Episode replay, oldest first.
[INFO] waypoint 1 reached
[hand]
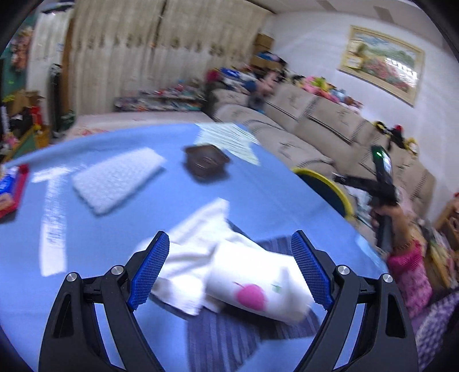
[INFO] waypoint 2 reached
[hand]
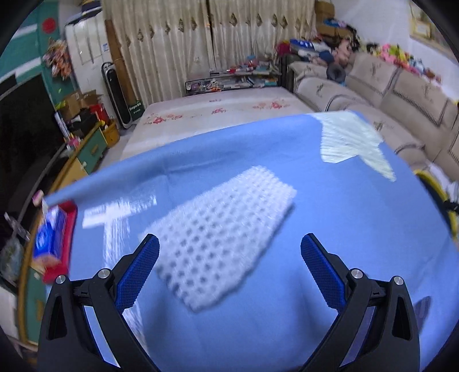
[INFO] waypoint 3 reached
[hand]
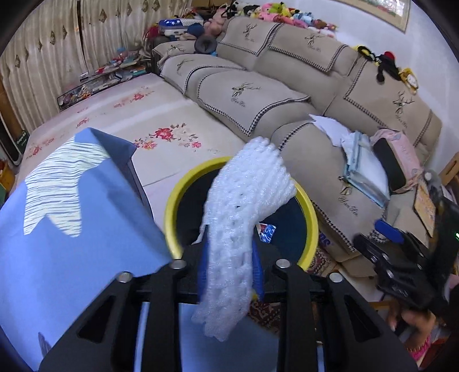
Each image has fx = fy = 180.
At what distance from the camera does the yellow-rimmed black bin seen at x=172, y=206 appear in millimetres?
238 mm or so.

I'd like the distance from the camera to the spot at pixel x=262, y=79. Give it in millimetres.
Around 1058 mm.

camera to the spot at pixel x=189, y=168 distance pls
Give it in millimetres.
I'd say 888 mm.

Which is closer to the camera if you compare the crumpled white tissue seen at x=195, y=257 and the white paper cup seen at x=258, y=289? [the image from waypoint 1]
The white paper cup is nearer the lens.

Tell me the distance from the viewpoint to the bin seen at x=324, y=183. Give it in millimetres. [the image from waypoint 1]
That's 544 mm.

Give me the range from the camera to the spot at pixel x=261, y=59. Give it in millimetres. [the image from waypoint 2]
Roughly 2029 mm from the viewpoint.

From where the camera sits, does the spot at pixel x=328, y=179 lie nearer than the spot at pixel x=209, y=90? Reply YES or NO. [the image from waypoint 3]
YES

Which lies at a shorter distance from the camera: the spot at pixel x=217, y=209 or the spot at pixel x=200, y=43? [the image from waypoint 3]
The spot at pixel x=217, y=209 is closer to the camera.

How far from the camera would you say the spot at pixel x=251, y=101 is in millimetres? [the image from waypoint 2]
Maybe 1658 mm.

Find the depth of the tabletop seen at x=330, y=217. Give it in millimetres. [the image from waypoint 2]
It's about 154 mm away.

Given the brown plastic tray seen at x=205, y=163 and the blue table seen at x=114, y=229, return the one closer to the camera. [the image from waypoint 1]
The blue table is closer.

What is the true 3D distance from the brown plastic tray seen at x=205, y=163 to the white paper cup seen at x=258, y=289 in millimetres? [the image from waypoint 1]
That's roughly 213 mm.

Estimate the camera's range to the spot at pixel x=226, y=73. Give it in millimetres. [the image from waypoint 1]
Somewhere near 1992 mm.

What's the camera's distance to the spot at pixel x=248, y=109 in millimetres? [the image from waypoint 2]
Roughly 1523 mm from the viewpoint.

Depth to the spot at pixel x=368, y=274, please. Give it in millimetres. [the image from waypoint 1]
Around 209 mm.

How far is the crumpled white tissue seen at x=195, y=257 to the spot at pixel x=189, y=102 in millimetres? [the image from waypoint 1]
I'd say 2528 mm.

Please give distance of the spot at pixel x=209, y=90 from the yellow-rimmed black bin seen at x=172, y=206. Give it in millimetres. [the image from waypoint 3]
roughly 1033 mm

